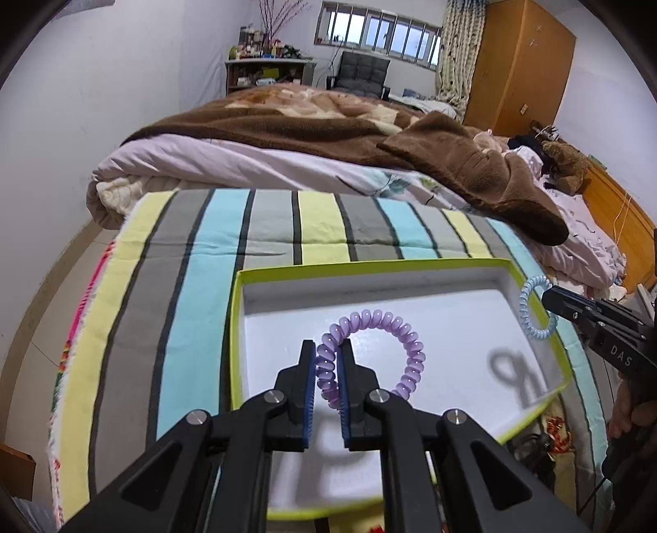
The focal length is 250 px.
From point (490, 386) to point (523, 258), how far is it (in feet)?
0.790

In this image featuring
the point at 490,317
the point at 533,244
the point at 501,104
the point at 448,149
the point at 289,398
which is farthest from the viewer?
the point at 501,104

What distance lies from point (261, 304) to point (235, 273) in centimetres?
4.0

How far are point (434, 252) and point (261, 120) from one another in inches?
19.96

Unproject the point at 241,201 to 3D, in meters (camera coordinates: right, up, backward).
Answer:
(-0.094, 0.092, -0.266)

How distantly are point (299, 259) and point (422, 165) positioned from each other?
425 millimetres

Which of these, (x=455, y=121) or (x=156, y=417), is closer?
(x=156, y=417)

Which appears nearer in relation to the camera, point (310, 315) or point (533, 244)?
point (310, 315)

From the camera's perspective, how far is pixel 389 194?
438 mm

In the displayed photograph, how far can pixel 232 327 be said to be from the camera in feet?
0.448

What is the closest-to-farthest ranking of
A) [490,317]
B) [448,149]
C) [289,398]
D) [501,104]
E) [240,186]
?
[289,398], [490,317], [240,186], [448,149], [501,104]

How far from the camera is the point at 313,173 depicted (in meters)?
0.422

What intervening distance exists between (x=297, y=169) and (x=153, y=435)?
0.436 m

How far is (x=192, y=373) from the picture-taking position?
0.469 ft

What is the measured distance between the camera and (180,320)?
0.166 m

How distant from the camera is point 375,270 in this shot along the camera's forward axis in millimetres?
193

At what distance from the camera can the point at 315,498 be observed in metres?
0.105

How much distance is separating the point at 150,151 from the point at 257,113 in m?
0.309

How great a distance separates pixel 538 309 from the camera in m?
0.190

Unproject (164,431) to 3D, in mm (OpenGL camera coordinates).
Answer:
(-99, -93, -113)

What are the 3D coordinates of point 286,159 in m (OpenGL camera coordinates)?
(-0.070, 0.227, -0.423)

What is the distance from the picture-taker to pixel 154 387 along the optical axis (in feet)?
0.426
